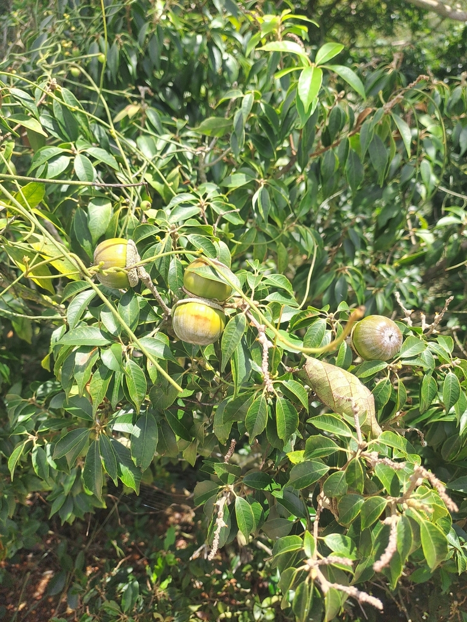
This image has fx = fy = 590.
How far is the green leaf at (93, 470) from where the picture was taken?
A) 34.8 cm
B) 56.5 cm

A) 34.8 cm

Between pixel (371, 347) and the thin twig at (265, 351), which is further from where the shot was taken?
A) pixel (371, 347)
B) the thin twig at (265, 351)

A) pixel (371, 347)

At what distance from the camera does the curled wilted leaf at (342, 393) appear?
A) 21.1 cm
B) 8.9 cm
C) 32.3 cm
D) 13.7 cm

C) 32.3 cm

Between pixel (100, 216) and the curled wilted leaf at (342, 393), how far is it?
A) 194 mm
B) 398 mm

A) 194 mm

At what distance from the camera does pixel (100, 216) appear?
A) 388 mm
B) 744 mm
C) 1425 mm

A) 388 mm

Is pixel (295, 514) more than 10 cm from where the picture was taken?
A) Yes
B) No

A) Yes

